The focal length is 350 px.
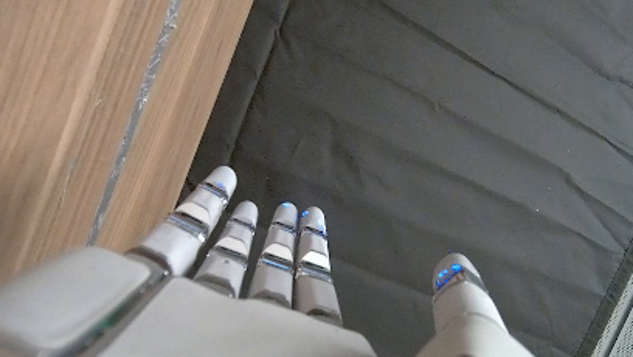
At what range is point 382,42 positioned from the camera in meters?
0.584

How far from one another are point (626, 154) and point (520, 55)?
27.1cm

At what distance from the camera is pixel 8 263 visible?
206 mm

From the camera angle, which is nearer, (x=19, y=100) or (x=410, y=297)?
(x=19, y=100)

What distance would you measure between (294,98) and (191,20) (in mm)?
239

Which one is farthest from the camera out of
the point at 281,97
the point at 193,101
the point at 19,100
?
the point at 281,97

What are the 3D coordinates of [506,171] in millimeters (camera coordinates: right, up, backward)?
(337, 10, -612)

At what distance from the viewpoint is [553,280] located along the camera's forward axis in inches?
24.73

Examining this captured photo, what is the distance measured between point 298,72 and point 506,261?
47.9cm

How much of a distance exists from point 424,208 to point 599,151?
0.345 metres

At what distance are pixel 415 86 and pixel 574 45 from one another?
0.972 ft

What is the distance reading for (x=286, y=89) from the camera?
569 millimetres

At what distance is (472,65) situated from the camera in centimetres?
60.1

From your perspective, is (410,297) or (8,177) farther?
(410,297)

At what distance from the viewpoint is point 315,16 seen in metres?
0.572

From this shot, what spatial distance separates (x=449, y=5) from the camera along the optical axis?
0.595 meters

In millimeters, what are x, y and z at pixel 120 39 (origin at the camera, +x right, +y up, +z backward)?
(-128, 83, -241)

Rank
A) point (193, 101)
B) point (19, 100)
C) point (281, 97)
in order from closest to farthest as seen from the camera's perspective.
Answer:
point (19, 100) → point (193, 101) → point (281, 97)

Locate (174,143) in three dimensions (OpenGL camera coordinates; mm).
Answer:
(-172, 37, -433)

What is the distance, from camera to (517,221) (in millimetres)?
616

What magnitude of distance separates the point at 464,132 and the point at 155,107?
0.484 m

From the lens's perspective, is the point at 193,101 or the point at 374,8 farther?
the point at 374,8

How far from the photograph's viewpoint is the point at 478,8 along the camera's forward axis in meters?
0.601
